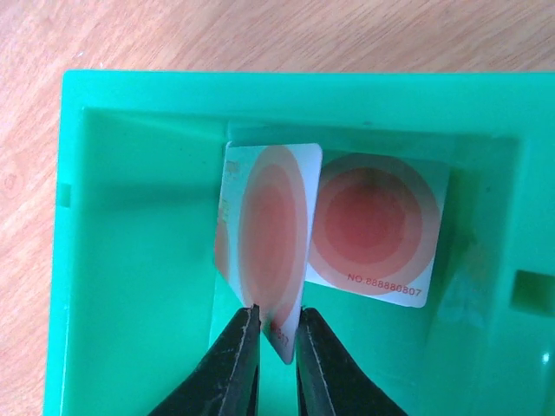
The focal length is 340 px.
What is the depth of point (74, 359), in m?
0.101
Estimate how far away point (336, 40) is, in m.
0.142
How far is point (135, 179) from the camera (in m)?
0.111
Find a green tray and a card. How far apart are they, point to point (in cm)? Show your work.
Green tray: at (143, 301), depth: about 12.4 cm
Card: at (380, 203), depth: about 12.7 cm
Difference across the image: about 9.4 cm
Depth difference = 12.7 - 12.4 = 0.3 cm
Straight-line distance = sqrt(difference across the image^2 + depth difference^2) = sqrt(9.4^2 + 0.3^2) = 9.4 cm
